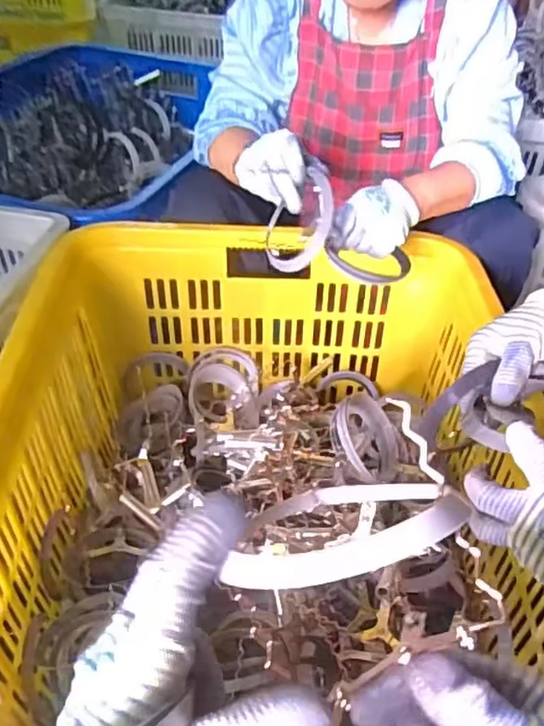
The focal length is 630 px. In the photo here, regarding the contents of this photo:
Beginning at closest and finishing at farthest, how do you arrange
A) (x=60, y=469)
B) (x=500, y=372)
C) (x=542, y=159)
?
(x=500, y=372) < (x=60, y=469) < (x=542, y=159)

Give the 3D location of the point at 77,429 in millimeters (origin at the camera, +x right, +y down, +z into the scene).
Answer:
(-270, 99, 890)

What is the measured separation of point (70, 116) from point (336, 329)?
0.886 meters

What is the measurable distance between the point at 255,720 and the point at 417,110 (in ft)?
3.271

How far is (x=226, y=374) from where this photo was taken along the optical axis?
3.624 feet

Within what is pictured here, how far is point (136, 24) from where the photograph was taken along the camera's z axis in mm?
2197

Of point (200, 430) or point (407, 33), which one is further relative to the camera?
point (407, 33)

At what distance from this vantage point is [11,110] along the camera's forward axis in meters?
1.469

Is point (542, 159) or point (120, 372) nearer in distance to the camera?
point (120, 372)

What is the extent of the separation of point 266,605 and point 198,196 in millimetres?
634

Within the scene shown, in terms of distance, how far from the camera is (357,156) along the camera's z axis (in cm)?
109.1

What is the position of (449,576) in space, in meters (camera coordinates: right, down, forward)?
(0.229, 0.274, 0.761)

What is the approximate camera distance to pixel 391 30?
3.401 feet

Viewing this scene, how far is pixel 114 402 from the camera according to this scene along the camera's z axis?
1.048m

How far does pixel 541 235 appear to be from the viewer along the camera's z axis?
1.147 meters

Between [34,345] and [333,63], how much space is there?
62.9cm

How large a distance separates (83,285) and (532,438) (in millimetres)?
723

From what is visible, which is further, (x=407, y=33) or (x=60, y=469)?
(x=407, y=33)

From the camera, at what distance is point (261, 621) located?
65.2cm

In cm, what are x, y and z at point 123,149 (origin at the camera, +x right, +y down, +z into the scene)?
(-29.9, -41.6, 142.0)

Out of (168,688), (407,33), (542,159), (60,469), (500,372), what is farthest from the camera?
(542,159)

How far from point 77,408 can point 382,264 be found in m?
0.459

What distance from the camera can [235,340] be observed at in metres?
1.078
